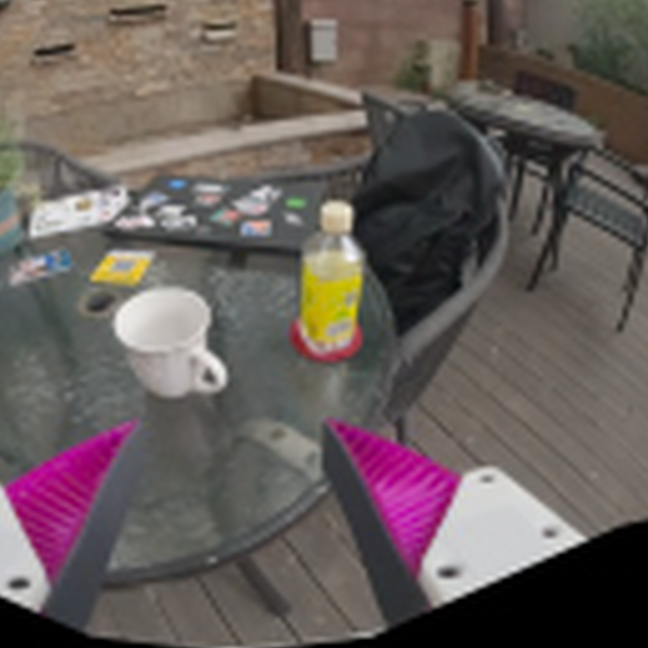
Input: Depth-wise, the spot at [113, 2] or the spot at [268, 223]: which comes first?
Output: The closer one is the spot at [268, 223].
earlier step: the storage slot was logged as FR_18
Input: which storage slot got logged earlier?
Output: the storage slot was logged as FR_18.
Input: Give the depth of the yellow bottle near [329, 288] relative to the camera. Use meters.
Output: The yellow bottle near [329, 288] sits about 0.45 metres away.
Input: Is the spot at [369, 72] more distant from the camera than 2 metres? Reply YES or NO.
Output: YES
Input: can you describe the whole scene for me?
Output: it's an outdoor deck with a round glass table holding a white mug, a bottle with a yellow label on a red coaster, and a dark flat object covered in stickers. a chair beside the table has something black draped over it, and another table with chairs stands further back. there's a stone wall behind everything, and a gripper's two pink and grey fingers show at the bottom.
Input: Which one is closer up, the spot at [298, 198] or the spot at [72, 77]?
Output: Looks like the spot at [298, 198].
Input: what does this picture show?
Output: a gripper with pink and grey fingers is facing a round glass patio table with a white mug, a bottle and a sticker-covered laptop-like object on it.
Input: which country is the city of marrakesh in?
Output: marrakesh is in morocco.
